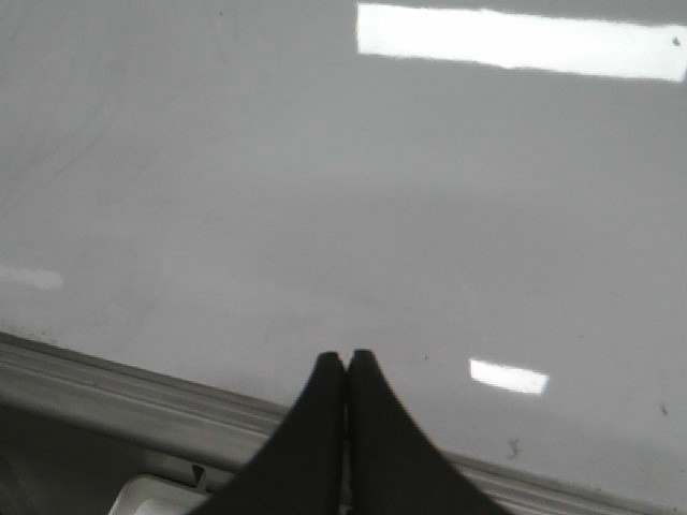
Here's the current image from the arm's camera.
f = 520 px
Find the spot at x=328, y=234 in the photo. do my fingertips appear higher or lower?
In the photo, the fingertips appear lower than the spot at x=328, y=234.
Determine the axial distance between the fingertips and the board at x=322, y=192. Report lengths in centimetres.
5.8 centimetres along the approach axis.
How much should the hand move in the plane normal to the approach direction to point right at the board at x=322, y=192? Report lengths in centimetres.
Move 0.8 centimetres left and 3.0 centimetres up.
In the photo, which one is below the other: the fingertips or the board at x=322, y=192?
In the photo, the fingertips are below the board at x=322, y=192.
